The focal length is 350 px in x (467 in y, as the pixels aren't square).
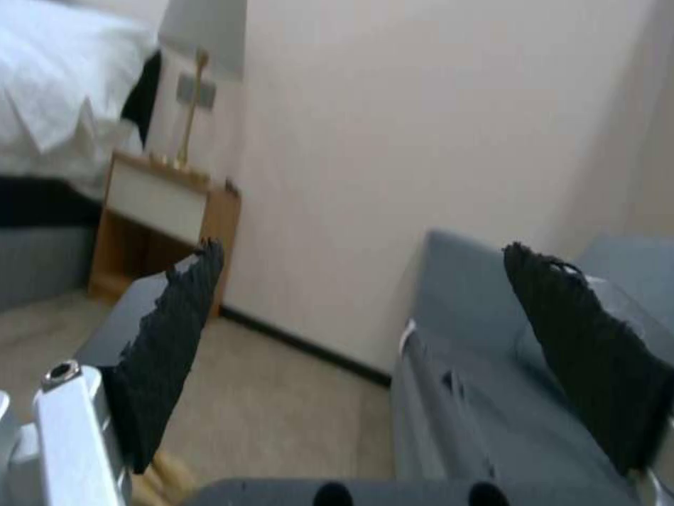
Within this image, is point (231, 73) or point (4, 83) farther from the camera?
point (231, 73)

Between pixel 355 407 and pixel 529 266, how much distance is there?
128.3cm

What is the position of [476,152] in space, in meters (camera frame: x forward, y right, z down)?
(1.490, 0.605, -0.326)

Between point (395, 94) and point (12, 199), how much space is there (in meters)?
1.378

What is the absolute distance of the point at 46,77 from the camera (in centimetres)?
97.8

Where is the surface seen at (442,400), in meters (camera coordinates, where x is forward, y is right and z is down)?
(0.706, 0.216, 0.227)

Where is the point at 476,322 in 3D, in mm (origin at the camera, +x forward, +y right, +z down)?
(1346, 547, 204)

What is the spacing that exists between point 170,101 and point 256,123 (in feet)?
1.358

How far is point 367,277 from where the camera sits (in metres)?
1.554

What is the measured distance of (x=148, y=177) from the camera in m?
1.252

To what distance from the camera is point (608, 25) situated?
1.422 metres

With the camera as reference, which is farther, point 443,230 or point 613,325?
point 443,230

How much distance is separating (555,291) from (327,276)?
1477 millimetres

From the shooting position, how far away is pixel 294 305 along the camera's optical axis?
158.4 centimetres

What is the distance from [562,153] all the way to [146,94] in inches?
72.37

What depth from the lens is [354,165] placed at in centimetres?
154.4

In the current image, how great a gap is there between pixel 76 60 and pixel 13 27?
0.733 feet

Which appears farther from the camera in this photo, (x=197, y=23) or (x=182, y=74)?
(x=182, y=74)

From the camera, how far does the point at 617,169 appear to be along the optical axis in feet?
4.711

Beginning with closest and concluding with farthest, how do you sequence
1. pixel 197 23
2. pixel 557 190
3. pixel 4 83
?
pixel 4 83
pixel 197 23
pixel 557 190

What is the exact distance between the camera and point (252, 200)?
1.591 m

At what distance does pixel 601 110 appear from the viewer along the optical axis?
143.4 cm

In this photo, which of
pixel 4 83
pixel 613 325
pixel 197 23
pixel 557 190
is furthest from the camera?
pixel 557 190
